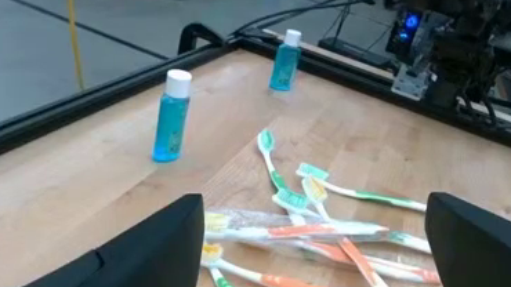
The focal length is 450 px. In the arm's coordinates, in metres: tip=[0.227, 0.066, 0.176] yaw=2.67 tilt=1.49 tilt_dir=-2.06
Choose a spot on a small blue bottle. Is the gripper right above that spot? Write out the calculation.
Small blue bottle: at (177, 91)
Spot straight below the gripper: below the image
Error right in the image ≈ -0.079 m
Error up in the image ≈ 0.299 m
Image right, in the arm's axes = (cos(yaw), sin(yaw)) = (cos(2.67), sin(2.67)) = (-0.891, 0.454)
Image up, in the arm's axes = (-sin(yaw), cos(yaw)) = (-0.454, -0.891)
Move = error right × image right + error up × image up = -0.079 × (-0.891, 0.454) + 0.299 × (-0.454, -0.891) = (-0.065, -0.302) m
Goal = tip + move = (0.227, 0.066) + (-0.065, -0.302) = (0.162, -0.236) m
Distance to move = √((-0.065)² + (-0.302)²) = 0.309 m
Lined up (within 0.02 m)? 0.309 ≥ 0.02, so no
